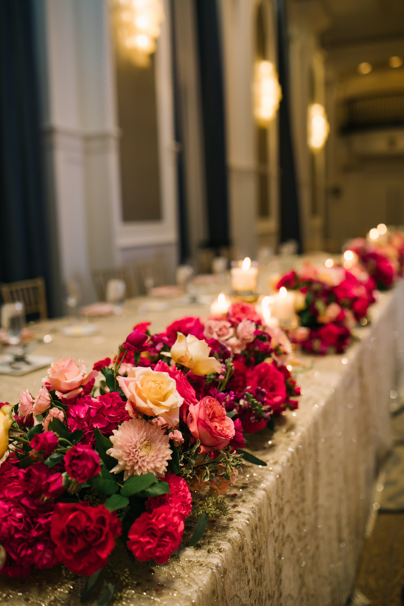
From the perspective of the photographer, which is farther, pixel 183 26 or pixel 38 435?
pixel 183 26

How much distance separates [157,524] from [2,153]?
11.0 feet

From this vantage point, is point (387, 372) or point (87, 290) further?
point (87, 290)

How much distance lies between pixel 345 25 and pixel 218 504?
1201 centimetres

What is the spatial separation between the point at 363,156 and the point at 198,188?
28.3 ft

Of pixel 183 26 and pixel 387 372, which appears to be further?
pixel 183 26

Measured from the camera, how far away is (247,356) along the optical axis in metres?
1.00

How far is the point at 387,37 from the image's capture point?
11062 mm

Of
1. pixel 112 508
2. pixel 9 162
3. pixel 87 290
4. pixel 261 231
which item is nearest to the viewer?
pixel 112 508

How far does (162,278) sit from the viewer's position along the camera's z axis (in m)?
4.42

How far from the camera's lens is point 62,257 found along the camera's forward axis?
156 inches

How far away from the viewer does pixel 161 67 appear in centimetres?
492

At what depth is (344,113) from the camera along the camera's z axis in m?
13.9

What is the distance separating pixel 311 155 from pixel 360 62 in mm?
2838

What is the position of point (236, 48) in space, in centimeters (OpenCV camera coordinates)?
(45, -327, 659)

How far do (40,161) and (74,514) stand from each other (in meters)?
3.52

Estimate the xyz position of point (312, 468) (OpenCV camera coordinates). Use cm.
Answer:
(23, 35, 110)

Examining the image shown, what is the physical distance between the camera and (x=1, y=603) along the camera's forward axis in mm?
583

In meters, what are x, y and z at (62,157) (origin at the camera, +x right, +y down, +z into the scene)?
(-1.07, -1.11, 3.93)

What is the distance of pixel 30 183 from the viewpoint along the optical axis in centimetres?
361

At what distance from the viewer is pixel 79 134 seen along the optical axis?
414 centimetres

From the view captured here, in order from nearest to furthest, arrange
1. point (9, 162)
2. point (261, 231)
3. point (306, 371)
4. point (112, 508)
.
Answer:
1. point (112, 508)
2. point (306, 371)
3. point (9, 162)
4. point (261, 231)

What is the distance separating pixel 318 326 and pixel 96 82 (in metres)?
3.27
